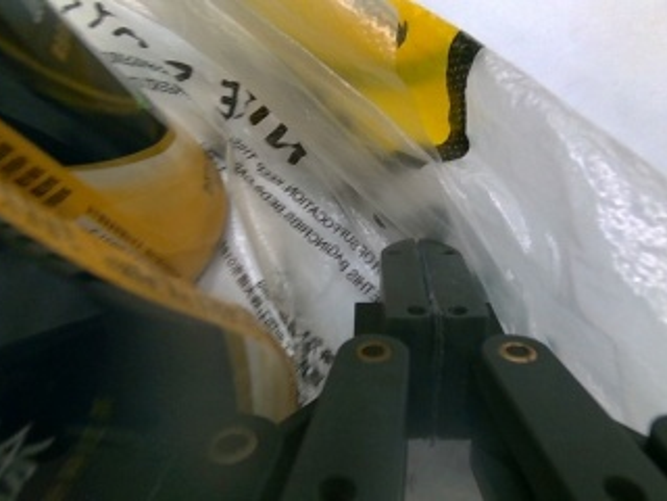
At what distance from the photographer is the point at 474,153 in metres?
0.130

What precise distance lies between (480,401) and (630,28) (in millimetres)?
133

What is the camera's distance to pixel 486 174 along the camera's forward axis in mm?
128

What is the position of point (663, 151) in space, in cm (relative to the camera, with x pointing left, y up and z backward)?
(-8.9, 2.7, -11.3)

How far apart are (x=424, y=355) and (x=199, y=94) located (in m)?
0.117

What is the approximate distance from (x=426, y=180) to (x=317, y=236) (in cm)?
3.5

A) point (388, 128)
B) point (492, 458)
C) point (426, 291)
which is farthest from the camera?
point (388, 128)

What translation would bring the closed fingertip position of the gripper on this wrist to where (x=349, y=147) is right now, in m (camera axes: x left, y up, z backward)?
(0.015, 0.037, -0.025)

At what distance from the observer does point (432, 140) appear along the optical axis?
0.435 ft

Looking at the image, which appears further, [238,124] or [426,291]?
[238,124]

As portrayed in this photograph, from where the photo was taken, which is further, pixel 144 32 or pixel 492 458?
pixel 144 32

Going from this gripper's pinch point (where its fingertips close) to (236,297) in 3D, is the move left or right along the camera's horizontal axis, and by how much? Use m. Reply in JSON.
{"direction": "left", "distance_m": 0.044}

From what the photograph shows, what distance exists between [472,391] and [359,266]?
4.9 centimetres

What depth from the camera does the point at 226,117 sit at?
147mm

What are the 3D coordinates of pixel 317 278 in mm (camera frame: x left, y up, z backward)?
(4, -7, -120)

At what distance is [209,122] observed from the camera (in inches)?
5.80

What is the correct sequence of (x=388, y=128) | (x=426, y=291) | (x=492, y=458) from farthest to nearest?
(x=388, y=128), (x=426, y=291), (x=492, y=458)

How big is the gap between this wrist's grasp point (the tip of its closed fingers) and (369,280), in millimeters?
11

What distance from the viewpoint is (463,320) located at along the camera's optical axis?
7.8cm

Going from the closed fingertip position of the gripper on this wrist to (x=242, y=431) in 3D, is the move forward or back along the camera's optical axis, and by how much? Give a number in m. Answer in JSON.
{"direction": "back", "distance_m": 0.052}

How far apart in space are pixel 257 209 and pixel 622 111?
0.108 metres

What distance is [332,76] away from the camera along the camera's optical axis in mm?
140

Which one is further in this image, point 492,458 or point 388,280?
point 388,280

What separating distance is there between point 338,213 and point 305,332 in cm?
3.4

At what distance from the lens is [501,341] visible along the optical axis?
0.236 feet

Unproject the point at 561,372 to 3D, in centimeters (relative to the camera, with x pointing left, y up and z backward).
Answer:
(-3.3, -1.8, -6.3)

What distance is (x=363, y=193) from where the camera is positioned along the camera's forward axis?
131 millimetres
